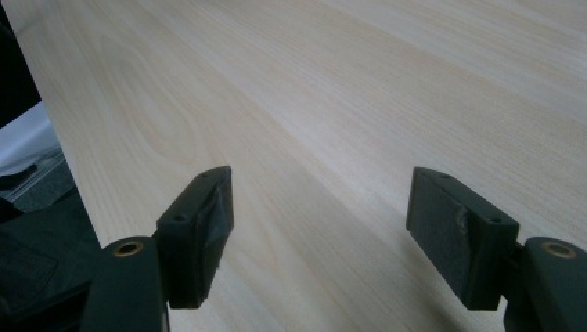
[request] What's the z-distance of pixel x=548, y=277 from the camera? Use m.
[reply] approximately 0.055 m
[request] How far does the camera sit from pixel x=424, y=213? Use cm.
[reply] approximately 8.7 cm
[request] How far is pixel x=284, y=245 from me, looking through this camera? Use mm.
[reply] approximately 128 mm
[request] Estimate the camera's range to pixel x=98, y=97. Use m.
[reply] approximately 0.213 m
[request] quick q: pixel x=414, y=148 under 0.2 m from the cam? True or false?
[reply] true
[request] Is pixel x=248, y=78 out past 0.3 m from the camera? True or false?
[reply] false
